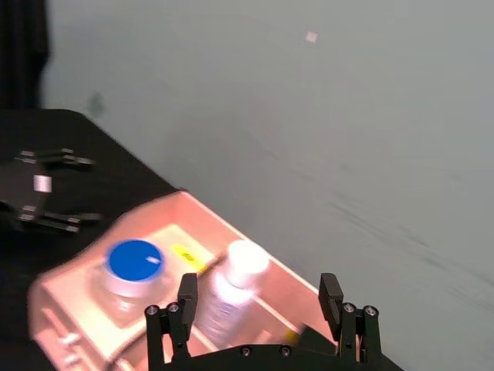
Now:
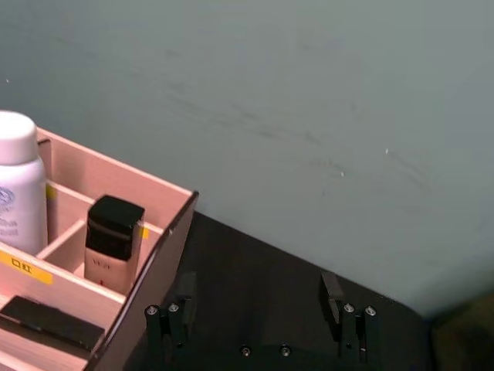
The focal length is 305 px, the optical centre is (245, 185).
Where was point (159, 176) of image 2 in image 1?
[300, 269]
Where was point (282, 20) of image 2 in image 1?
[475, 163]
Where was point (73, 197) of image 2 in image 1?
[265, 311]
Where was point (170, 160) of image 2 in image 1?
[316, 258]
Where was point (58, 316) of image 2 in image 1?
out of view
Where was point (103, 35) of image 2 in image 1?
[283, 142]
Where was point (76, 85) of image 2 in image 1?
[246, 175]
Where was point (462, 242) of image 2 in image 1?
out of view
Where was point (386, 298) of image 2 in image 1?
out of view
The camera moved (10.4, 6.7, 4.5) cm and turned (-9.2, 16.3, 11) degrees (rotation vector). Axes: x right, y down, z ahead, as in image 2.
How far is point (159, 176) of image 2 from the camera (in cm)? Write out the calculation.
In image 1: (300, 269)
Lens distortion: small
Without the rotation = (300, 269) rotated by (9.2, -16.3, -11) degrees = (222, 214)
Disparity in x = 222 − 159 = 63 px
Pixels from centre = 222 − 245 = -23 px
Depth = (focal length × move right − pixels from centre × move ahead) ÷ disparity = (305 × 10.4 − (-23) × 4.5) ÷ 63 = (3172 − (-103.5)) ÷ 63 = 3275.5 ÷ 63 = 52.0 cm
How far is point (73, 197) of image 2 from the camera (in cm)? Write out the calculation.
In image 1: (265, 311)
Lens distortion: small
Without the rotation = (265, 311) rotated by (9.2, -16.3, -11) degrees = (197, 260)
Disparity in x = 197 − 73 = 124 px
Pixels from centre = 197 − 245 = -48 px
Depth = (focal length × move right − pixels from centre × move ahead) ÷ disparity = (305 × 10.4 − (-48) × 4.5) ÷ 124 = (3172 − (-216)) ÷ 124 = 3388 ÷ 124 = 27.3 cm
